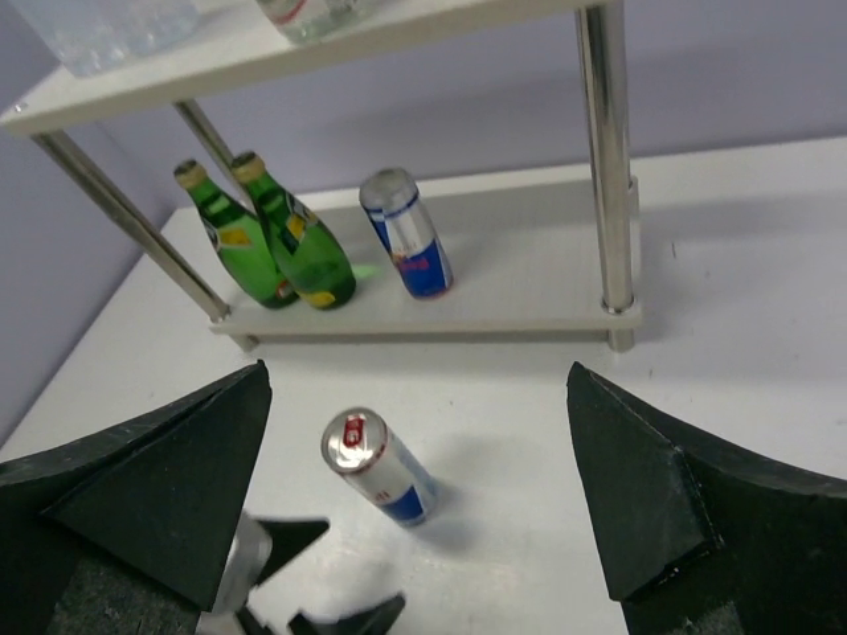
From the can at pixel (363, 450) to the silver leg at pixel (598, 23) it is 30.8 cm.
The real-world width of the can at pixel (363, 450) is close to 4.7 cm.
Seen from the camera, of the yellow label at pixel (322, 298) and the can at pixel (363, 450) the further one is the yellow label.
